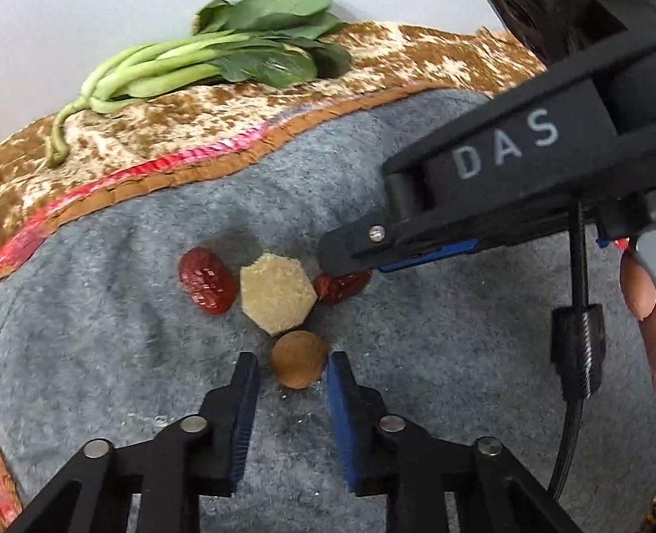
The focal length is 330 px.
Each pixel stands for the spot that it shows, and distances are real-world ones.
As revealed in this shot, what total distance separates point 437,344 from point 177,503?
12.3 cm

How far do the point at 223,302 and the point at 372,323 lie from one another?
65 mm

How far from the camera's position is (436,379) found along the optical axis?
0.438 ft

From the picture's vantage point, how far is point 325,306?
5.55 inches

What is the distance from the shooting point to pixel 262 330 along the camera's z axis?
0.428ft

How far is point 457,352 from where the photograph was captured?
0.458 feet

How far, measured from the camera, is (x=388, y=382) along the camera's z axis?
0.132 meters

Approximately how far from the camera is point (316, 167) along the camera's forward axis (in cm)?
16.1

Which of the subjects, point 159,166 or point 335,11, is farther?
point 335,11

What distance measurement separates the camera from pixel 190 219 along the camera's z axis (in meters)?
0.136

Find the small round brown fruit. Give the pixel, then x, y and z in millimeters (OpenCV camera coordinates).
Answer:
(297,365), at (-11, 36, 117)

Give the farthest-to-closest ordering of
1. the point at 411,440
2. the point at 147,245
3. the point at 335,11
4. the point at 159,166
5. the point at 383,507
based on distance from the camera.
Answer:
the point at 335,11 → the point at 159,166 → the point at 147,245 → the point at 383,507 → the point at 411,440

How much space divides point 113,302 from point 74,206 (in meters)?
0.054

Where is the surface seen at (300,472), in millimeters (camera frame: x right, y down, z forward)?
(-9, 78, 107)

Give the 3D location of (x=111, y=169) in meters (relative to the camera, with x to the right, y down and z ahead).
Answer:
(-0.122, -0.057, 0.152)

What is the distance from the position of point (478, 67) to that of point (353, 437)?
0.379 m

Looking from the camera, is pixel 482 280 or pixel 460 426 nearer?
pixel 460 426

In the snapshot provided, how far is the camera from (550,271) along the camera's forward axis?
0.567ft
